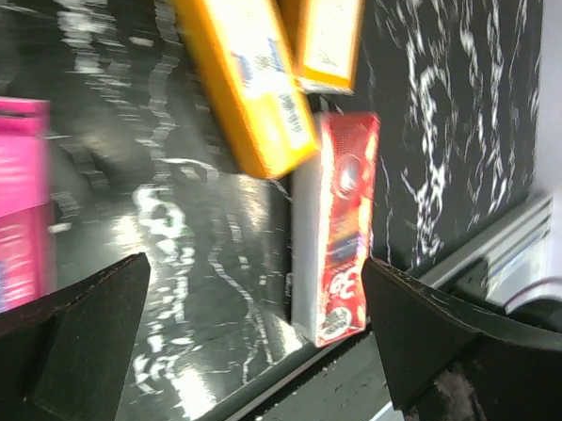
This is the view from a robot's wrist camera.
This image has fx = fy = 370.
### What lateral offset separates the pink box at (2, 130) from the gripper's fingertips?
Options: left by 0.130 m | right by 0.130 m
left by 0.130 m

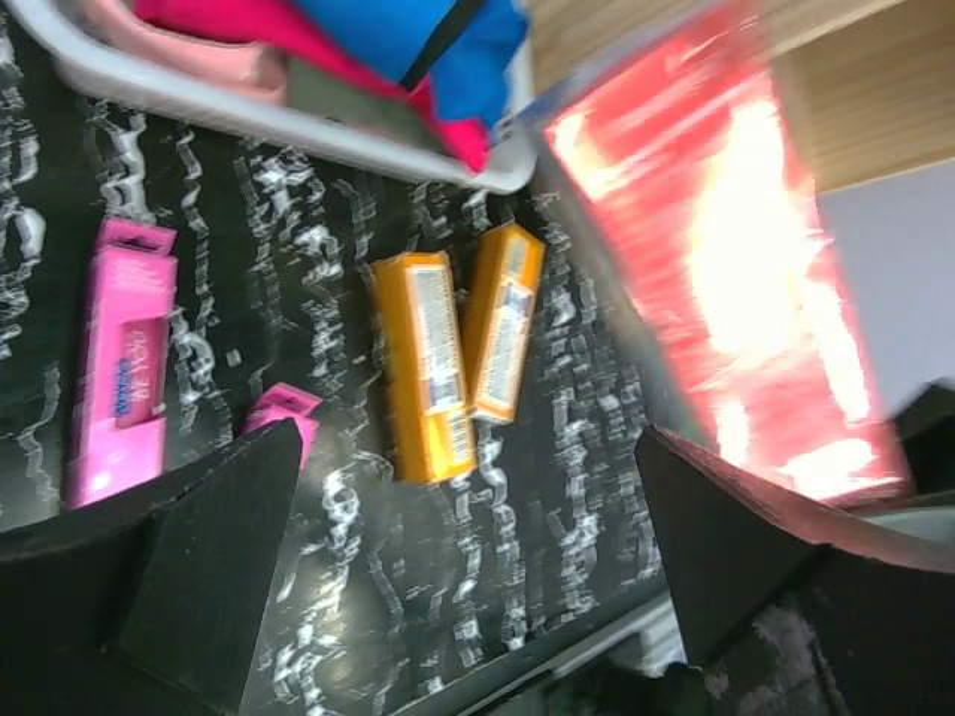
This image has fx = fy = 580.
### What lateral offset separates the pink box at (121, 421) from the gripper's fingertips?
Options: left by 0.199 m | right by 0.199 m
left by 0.199 m

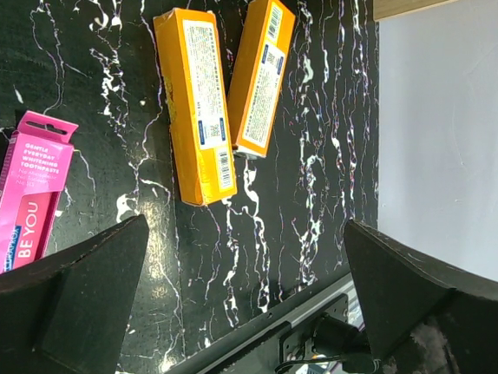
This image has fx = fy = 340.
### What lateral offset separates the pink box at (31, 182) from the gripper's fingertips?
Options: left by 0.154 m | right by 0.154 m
left by 0.154 m

